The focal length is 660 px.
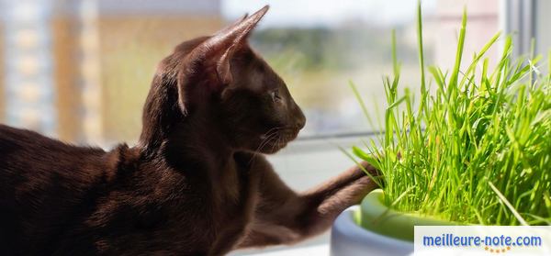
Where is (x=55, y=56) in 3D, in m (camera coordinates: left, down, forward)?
(0.30, -0.10, 0.90)

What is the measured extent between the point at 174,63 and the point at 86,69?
0.42 metres

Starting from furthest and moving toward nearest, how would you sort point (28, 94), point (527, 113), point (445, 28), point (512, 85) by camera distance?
point (445, 28)
point (28, 94)
point (512, 85)
point (527, 113)

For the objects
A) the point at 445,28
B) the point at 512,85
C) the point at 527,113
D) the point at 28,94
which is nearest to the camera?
the point at 527,113

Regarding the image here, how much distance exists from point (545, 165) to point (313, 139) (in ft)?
1.59

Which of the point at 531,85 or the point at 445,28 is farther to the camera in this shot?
the point at 445,28

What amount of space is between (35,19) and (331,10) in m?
0.43

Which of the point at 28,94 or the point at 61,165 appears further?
the point at 28,94

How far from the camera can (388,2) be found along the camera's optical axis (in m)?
1.02

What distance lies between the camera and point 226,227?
1.79 ft

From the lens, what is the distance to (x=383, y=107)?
1.05m

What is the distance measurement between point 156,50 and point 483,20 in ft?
1.88

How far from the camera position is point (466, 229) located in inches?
18.4

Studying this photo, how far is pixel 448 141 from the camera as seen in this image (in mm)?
517

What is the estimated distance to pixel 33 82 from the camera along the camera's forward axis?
0.90 m

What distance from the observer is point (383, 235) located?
1.62ft

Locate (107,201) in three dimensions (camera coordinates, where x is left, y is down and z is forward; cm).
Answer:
(13, 6, 51)

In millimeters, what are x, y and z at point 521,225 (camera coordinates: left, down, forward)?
(-179, 71, 479)

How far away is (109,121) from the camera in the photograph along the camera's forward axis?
95cm

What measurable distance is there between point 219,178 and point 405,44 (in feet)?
2.00

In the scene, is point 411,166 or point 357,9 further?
point 357,9

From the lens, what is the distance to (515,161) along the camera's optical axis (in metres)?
0.48

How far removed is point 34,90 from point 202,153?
1.49ft
